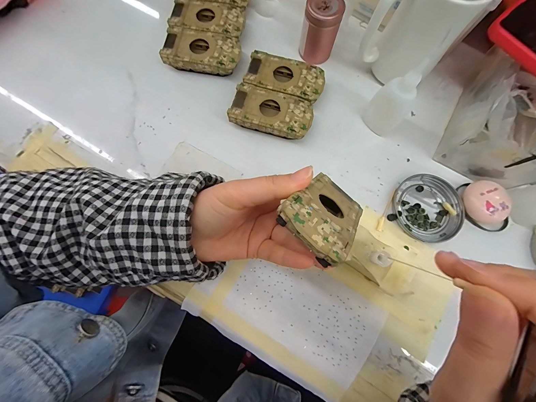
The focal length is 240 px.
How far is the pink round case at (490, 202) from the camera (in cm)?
27.2
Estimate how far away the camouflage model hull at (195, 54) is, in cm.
31.2
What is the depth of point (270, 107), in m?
0.280
